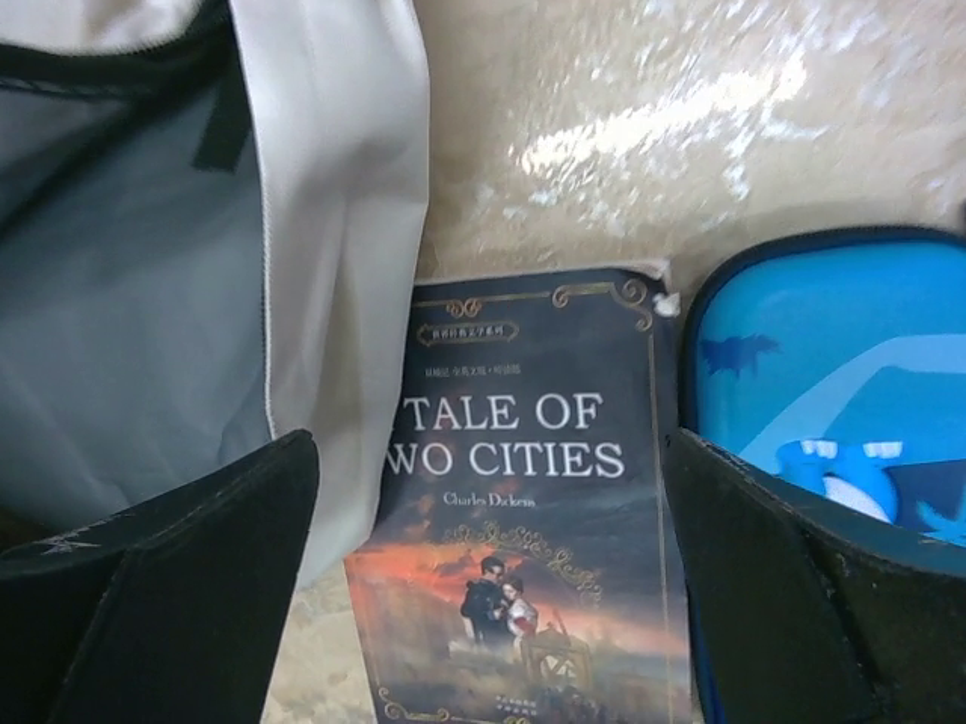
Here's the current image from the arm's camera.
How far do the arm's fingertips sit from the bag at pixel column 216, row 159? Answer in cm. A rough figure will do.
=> 17 centimeters
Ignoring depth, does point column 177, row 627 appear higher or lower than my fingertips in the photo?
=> Lower
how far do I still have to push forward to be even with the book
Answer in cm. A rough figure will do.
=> 1 centimeter
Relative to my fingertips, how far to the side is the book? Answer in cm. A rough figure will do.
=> Right: 1 centimeter
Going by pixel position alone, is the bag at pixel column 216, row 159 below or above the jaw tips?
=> Above
